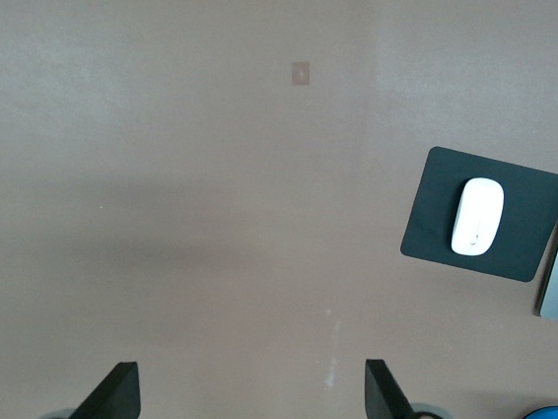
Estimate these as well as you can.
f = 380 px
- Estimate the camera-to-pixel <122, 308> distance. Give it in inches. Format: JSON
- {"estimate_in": 23.3}
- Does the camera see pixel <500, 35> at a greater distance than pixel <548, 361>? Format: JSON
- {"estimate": false}
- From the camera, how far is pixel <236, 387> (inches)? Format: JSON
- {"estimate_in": 24.2}
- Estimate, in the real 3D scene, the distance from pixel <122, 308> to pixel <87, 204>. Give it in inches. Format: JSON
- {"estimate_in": 6.7}
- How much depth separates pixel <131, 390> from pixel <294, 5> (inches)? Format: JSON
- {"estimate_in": 14.2}
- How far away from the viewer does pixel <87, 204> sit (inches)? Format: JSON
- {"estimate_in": 22.1}
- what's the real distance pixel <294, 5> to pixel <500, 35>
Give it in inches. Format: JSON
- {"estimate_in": 10.7}
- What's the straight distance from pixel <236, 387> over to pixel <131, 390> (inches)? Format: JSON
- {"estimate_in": 20.6}
